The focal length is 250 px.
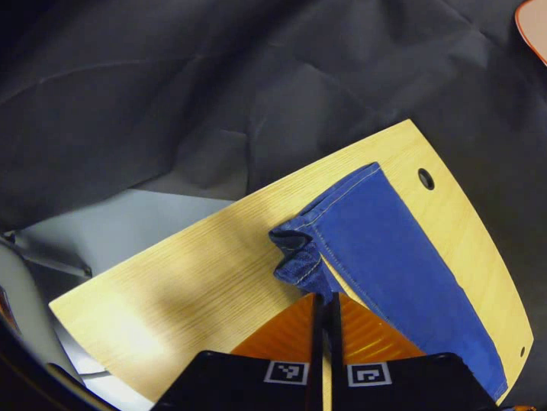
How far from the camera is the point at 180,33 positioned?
35.6 centimetres

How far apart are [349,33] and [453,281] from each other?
735 millimetres

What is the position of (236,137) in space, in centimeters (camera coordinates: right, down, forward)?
(-14.1, -27.5, 85.0)

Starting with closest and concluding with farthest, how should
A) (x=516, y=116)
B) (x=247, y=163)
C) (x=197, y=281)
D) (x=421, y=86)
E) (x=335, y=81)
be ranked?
1. (x=197, y=281)
2. (x=516, y=116)
3. (x=421, y=86)
4. (x=335, y=81)
5. (x=247, y=163)

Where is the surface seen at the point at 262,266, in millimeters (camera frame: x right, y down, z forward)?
(-14, 79, 275)

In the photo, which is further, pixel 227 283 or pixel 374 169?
pixel 374 169

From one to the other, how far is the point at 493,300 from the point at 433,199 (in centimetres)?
42.4

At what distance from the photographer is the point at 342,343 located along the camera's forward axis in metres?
0.079

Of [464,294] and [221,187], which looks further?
[221,187]

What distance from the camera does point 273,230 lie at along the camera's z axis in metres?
0.293

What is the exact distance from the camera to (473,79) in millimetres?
353

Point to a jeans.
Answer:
[390, 257]

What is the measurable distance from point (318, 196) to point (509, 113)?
52.4 cm

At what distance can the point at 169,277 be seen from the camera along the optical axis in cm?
23.2

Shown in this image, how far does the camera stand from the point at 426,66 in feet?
1.385

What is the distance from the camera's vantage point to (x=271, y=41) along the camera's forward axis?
20.82 inches

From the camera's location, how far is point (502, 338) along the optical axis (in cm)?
40.0

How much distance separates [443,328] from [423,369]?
430mm
